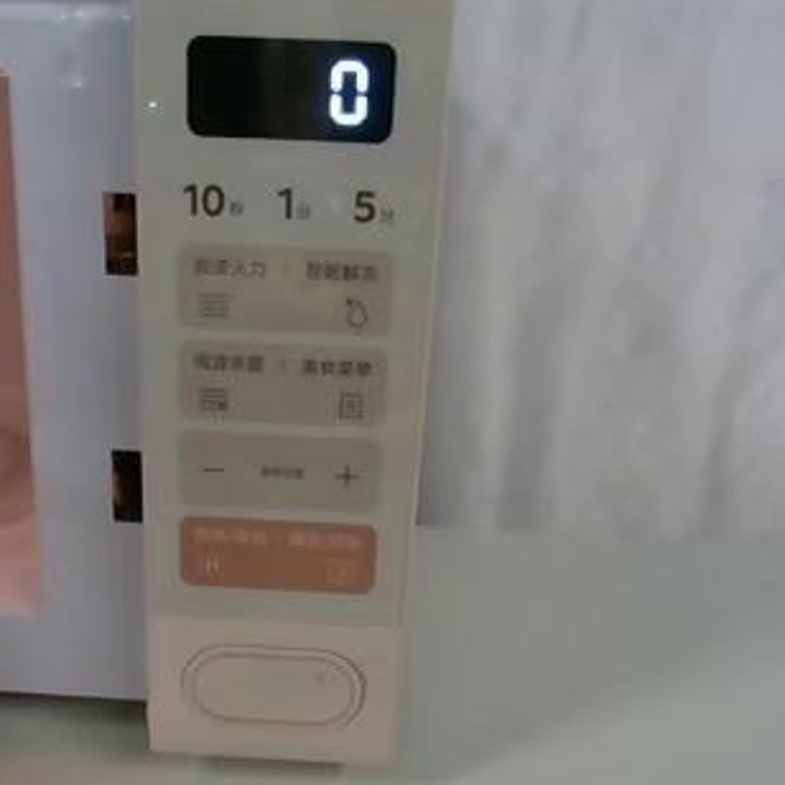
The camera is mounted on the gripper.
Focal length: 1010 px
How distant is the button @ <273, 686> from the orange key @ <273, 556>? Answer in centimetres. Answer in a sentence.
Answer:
The Euclidean distance from the orange key @ <273, 556> to the button @ <273, 686> measures 4.6 centimetres.
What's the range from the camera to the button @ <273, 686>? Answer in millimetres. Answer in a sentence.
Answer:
The distance between the lens and the button @ <273, 686> is 322 millimetres.
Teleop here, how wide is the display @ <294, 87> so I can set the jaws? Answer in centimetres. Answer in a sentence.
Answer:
The estimated width of the display @ <294, 87> is 2.4 centimetres.
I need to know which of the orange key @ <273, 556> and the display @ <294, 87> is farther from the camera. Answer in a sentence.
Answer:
Out of the orange key @ <273, 556> and the display @ <294, 87>, the one further from the camera is the orange key.
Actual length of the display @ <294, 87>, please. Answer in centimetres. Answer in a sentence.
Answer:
The longest measurement of the display @ <294, 87> is around 5.2 centimetres.
